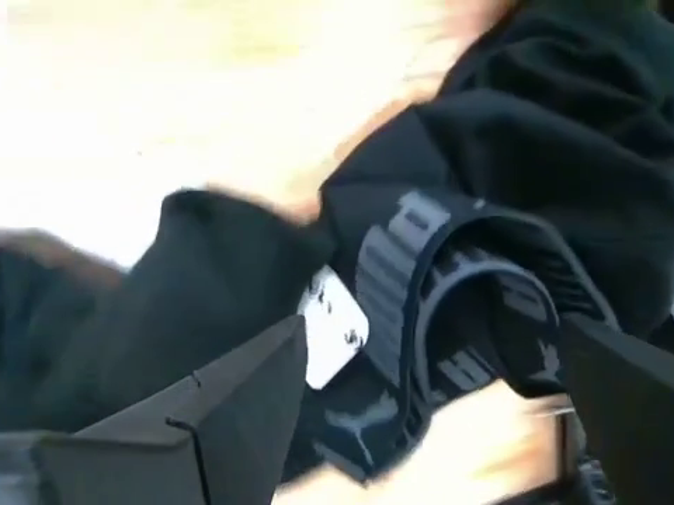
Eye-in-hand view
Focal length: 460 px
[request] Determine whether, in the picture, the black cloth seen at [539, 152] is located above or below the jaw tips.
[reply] In the picture, the black cloth seen at [539, 152] is above the jaw tips.
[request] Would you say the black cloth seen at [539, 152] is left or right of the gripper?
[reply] It's right for the black cloth seen at [539, 152].
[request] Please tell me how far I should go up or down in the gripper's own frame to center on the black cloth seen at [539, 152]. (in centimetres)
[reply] It's 3.2 centimetres up.
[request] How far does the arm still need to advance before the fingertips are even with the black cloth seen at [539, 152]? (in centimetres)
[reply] About 7.8 centimetres along the axis.
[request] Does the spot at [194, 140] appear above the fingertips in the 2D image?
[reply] Yes.
